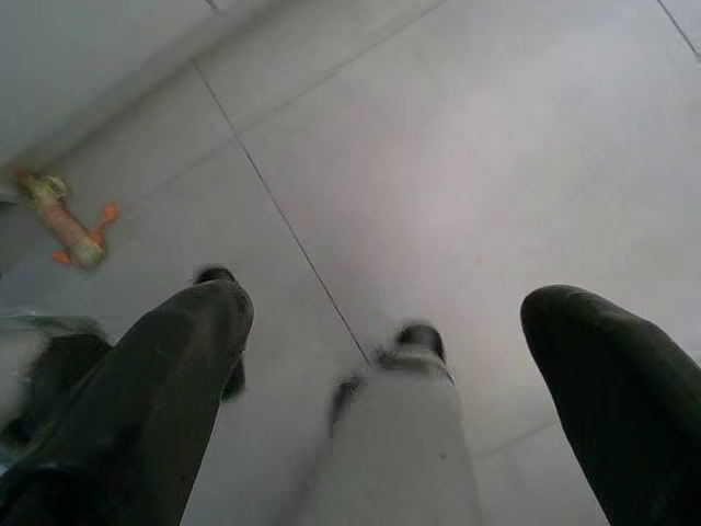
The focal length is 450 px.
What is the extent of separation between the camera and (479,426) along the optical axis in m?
0.60

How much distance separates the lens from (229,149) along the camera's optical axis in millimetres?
652

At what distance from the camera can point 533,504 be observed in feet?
1.94

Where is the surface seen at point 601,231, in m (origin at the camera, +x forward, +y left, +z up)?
(0.578, -0.329, 0.035)

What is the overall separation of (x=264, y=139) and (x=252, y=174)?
0.176 feet

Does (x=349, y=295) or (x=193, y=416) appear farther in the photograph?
(x=349, y=295)

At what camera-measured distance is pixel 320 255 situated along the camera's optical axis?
0.63 m

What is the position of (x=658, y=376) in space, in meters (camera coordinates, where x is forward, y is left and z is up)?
(0.063, -0.044, -0.017)

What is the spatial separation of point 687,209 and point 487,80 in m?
0.30

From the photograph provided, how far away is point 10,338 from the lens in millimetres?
339

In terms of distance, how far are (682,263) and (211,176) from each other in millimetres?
651

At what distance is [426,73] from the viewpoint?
0.61 metres

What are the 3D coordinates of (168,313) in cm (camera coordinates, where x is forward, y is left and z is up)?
(7.8, 3.2, -1.0)

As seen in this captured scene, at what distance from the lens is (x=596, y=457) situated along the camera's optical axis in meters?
0.07

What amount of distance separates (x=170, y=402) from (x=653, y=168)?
67.0 centimetres

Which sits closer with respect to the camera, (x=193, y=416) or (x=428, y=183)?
(x=193, y=416)

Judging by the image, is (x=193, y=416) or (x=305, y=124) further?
(x=305, y=124)

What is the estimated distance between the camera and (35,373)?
31.8cm

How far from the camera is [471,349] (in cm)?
59.9

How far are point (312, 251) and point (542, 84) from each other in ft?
1.26
